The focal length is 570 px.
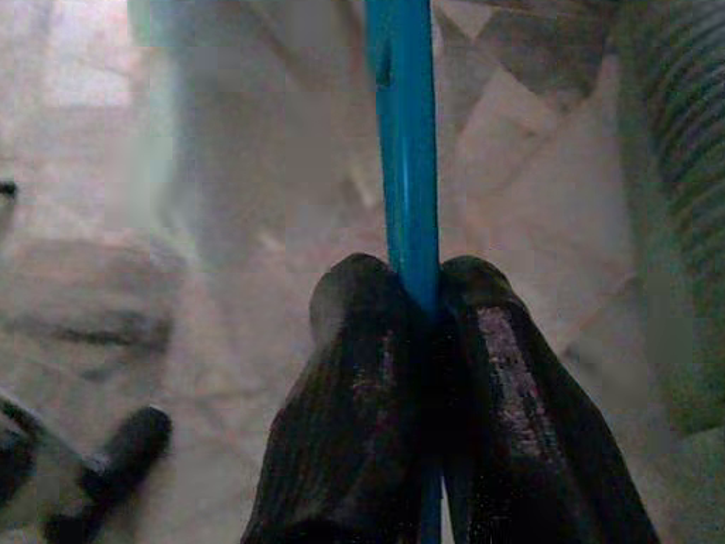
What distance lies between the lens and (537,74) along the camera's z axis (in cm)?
90.4

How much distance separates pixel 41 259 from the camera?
852mm

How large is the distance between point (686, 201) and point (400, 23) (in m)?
0.468

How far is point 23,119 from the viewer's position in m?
0.954

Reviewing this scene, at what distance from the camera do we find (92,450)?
2.418 feet

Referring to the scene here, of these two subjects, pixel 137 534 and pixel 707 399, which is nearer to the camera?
pixel 707 399

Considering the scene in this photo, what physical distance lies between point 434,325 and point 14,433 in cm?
45.3

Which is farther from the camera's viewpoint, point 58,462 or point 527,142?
point 527,142

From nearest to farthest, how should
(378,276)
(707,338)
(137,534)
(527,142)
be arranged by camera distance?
(378,276), (707,338), (137,534), (527,142)

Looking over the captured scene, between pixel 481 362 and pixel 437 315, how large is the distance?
0.016 metres

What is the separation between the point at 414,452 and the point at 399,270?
33 mm

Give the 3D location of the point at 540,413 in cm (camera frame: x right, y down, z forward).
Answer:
(1.9, 1.5, 6.1)

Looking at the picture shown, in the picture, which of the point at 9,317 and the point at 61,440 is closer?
the point at 61,440

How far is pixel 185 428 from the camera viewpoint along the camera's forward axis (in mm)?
734

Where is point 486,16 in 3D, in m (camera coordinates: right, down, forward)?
(0.219, -0.449, 0.958)

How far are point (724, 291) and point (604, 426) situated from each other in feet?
1.396

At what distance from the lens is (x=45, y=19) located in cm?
104.4

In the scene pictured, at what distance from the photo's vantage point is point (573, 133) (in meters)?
0.863

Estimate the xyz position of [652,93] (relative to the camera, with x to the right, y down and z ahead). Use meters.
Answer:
(0.275, -0.169, 0.515)

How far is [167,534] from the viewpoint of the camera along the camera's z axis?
0.687 metres

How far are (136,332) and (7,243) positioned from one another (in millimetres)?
275

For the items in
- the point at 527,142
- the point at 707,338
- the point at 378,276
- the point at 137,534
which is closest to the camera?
the point at 378,276

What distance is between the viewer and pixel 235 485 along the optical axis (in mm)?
701
